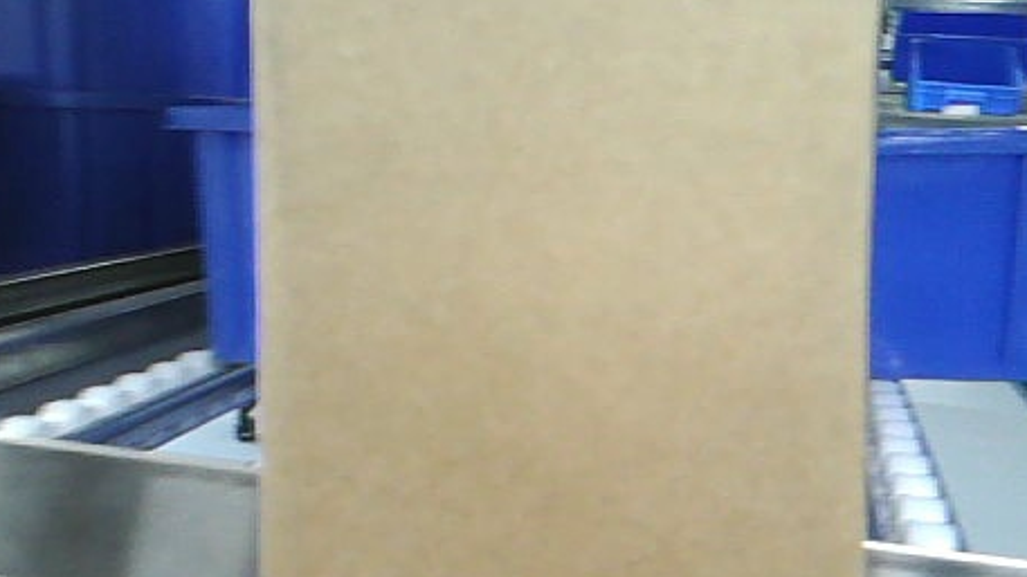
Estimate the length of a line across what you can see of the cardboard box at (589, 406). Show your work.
Physical span ≈ 4.7 cm
Edge pixels: (261, 406), (866, 406)
Span in pixels = 866 − 261 = 605 px
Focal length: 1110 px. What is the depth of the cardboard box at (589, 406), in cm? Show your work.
Distance = focal length × physical span / span in pixels = 1110 × 4.7 / 605 = 8.6 cm
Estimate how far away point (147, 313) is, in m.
0.764
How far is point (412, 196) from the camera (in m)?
0.085
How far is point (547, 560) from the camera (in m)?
0.087
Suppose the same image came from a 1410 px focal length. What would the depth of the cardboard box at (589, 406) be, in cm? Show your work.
Distance = focal length × physical span / span in pixels = 1410 × 4.7 / 605 = 11.0 cm
